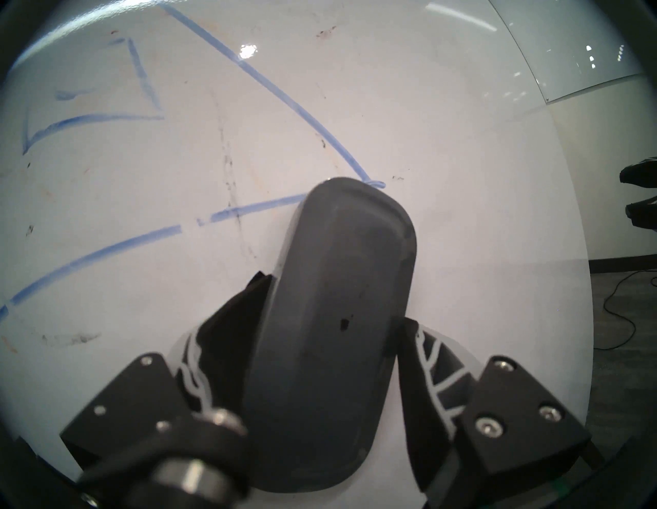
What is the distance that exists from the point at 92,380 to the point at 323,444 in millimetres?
87

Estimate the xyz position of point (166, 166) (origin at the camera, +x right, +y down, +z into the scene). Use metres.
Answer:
(-0.061, -0.033, 0.089)

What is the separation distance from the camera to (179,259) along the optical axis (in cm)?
8.9

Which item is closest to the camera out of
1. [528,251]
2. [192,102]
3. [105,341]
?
[105,341]

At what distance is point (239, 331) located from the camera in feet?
0.295

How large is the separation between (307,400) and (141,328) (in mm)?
65

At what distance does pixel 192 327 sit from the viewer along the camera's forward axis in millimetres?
89

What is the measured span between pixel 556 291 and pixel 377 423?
30.9 centimetres

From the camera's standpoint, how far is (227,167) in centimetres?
10.0

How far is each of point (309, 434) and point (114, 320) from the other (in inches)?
3.18

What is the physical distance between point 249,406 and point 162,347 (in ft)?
0.126

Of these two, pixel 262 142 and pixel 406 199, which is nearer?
pixel 262 142

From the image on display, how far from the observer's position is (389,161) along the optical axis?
0.470 ft

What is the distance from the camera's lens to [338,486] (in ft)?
0.360

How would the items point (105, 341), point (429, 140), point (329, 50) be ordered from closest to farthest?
point (105, 341), point (329, 50), point (429, 140)

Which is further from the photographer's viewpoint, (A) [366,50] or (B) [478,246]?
(B) [478,246]

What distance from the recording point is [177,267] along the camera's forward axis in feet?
0.291

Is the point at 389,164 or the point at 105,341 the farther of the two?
the point at 389,164

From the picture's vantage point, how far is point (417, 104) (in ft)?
0.529

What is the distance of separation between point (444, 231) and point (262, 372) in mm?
139

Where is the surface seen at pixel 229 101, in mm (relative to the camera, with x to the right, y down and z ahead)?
(-43, -66, 102)

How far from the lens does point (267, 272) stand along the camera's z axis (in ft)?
0.343

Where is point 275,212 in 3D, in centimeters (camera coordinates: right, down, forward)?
(-2.2, -1.7, 10.8)
